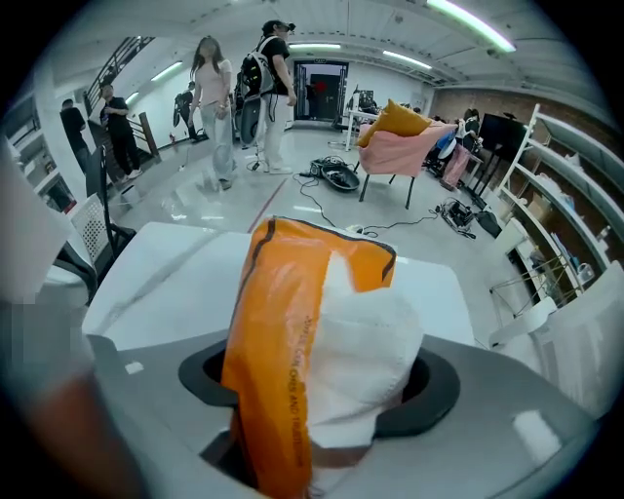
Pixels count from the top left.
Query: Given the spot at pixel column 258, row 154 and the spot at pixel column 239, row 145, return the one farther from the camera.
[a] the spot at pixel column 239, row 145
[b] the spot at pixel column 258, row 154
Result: [a] the spot at pixel column 239, row 145
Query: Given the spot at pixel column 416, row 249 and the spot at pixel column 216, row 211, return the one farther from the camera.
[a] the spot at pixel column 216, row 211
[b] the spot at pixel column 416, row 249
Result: [a] the spot at pixel column 216, row 211
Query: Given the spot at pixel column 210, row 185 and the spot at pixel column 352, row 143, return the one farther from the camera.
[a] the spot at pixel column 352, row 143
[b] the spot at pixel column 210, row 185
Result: [a] the spot at pixel column 352, row 143
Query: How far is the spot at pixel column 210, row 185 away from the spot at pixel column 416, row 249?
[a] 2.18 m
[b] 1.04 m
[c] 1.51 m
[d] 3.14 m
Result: [a] 2.18 m
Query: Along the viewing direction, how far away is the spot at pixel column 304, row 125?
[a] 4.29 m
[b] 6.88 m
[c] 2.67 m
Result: [a] 4.29 m
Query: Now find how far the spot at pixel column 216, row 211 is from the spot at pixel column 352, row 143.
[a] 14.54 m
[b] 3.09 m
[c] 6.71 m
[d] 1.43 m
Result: [b] 3.09 m
